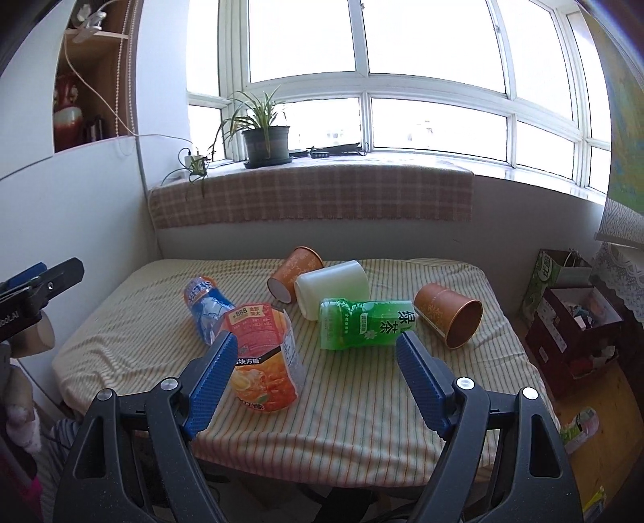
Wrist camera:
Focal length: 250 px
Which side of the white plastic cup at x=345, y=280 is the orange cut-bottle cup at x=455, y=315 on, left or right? right
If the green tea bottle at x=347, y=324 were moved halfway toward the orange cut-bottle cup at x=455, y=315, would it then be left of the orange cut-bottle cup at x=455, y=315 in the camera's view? yes
